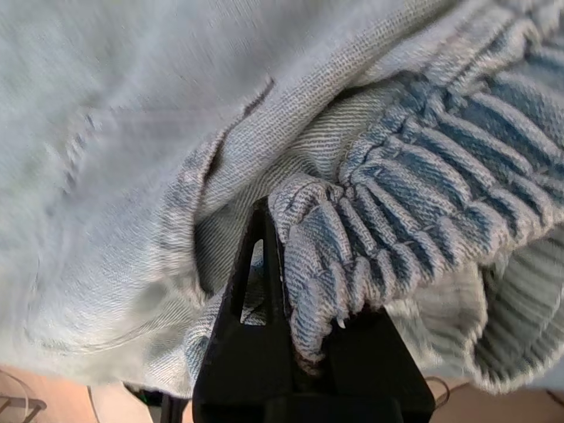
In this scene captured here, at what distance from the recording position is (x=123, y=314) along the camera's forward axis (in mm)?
162

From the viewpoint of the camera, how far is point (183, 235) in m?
0.141

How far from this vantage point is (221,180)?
0.135m

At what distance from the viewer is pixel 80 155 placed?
165 mm

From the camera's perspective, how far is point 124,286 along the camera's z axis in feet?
0.506

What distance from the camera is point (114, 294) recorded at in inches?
6.19
